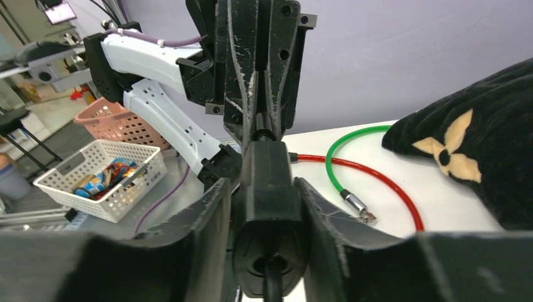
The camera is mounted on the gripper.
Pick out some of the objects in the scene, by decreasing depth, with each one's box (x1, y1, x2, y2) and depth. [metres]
1. colorful snack package: [110, 158, 137, 167]; 0.835 m
2. colorful snack package: [107, 162, 131, 187]; 0.786 m
3. white plastic basket: [33, 140, 167, 223]; 0.761 m
4. colorful snack package: [73, 169, 112, 199]; 0.723 m
5. green cable: [326, 125, 391, 193]; 0.576 m
6. red cable: [297, 154, 424, 231]; 0.461 m
7. black pillow: [382, 59, 533, 230]; 0.423 m

